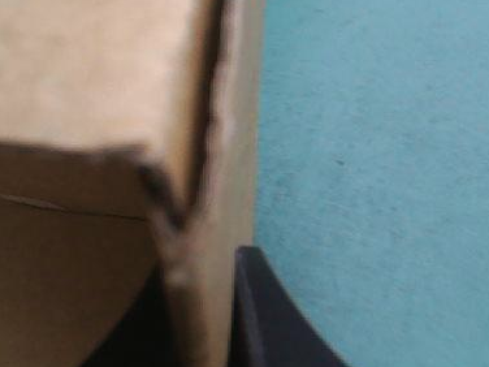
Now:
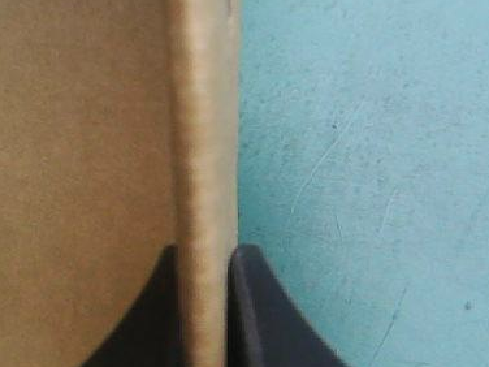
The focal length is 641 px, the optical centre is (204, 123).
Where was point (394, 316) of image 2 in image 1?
out of view
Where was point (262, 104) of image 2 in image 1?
[256, 129]
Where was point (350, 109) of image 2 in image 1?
[362, 143]
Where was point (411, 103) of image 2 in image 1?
[437, 142]
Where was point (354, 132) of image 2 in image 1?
[365, 170]
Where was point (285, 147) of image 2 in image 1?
[279, 182]
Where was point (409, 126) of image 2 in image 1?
[433, 169]
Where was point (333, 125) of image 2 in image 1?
[340, 160]
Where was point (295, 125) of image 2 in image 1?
[294, 157]
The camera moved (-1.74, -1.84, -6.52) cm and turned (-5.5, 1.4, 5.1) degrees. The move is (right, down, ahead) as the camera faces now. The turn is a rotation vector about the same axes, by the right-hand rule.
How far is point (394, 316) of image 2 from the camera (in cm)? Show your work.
Match in image 1: out of view, so can't triangulate
Estimated depth ≈ 34.1 cm
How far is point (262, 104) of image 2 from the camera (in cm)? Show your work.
Match in image 1: (256, 129)
Lens distortion: small
With the camera's turn undone = (256, 129) rotated by (5.5, -1.4, -5.1) degrees = (238, 63)
Parallax in y = 63 - 104 = -41 px
Pixels from centre = 63 - 123 = -60 px
Depth = (focal length * move down - pixels from centre * move ahead) / parallax = (641 * (-1.84) - (-60) * (-6.52)) / (-41) = (-1179.44 - 391.2) / (-41) = -1570.64 / (-41) = 38.3 cm
